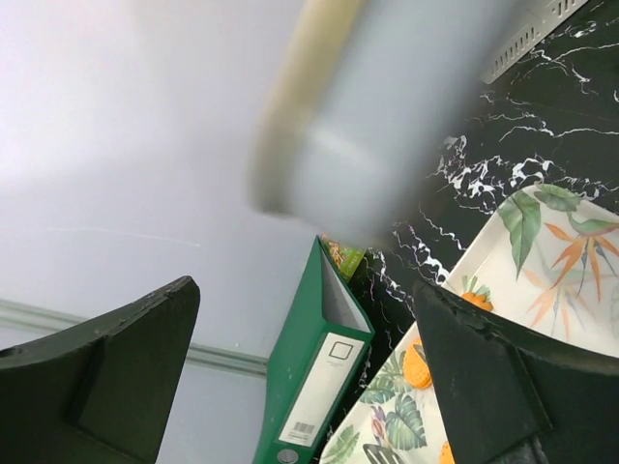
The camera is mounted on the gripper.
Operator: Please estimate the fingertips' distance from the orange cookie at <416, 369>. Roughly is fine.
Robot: It's 0.28 metres.
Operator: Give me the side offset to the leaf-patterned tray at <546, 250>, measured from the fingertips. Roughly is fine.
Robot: About 0.19 metres to the right.
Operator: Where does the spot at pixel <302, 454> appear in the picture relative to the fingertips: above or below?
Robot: In the picture, the spot at pixel <302, 454> is below the fingertips.
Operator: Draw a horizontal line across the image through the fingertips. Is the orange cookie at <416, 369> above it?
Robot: No.
